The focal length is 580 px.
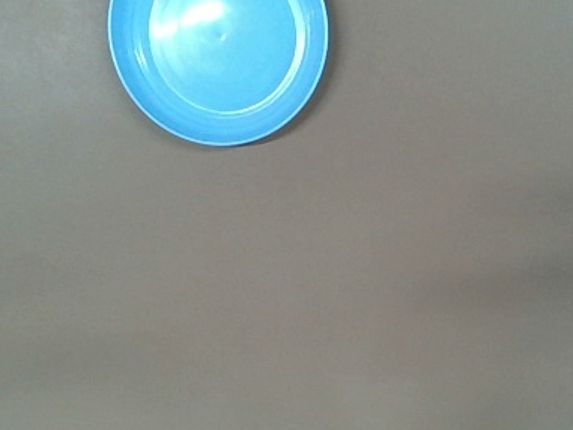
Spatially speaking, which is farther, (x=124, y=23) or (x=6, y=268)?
(x=6, y=268)

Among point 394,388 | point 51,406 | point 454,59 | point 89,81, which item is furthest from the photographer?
point 51,406

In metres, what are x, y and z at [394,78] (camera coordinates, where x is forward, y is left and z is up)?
(0.547, -0.102, 0.127)

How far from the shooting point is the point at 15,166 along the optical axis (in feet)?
1.97

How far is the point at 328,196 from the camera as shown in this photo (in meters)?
0.58

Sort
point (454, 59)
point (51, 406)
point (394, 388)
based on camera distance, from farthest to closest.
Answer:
1. point (51, 406)
2. point (394, 388)
3. point (454, 59)

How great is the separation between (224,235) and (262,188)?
0.06 m

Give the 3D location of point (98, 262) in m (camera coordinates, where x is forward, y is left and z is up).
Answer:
(0.613, 0.195, -0.050)

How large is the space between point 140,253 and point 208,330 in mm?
107

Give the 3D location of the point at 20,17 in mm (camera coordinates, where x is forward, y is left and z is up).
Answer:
(568, 251, 187)

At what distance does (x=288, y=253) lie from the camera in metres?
0.59

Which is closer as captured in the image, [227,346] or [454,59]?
[454,59]

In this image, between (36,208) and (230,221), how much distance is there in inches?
7.91

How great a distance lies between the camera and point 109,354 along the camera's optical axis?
2.082 feet

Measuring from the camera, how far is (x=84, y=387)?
64.6 cm

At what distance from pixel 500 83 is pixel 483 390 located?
0.32 m

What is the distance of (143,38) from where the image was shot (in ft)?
1.81

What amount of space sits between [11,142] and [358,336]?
40.3 centimetres

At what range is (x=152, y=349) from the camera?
2.061 feet

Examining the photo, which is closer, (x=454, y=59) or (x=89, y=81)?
(x=454, y=59)

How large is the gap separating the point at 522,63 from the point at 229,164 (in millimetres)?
292

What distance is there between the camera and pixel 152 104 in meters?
0.56

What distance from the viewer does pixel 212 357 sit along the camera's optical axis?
0.62 m
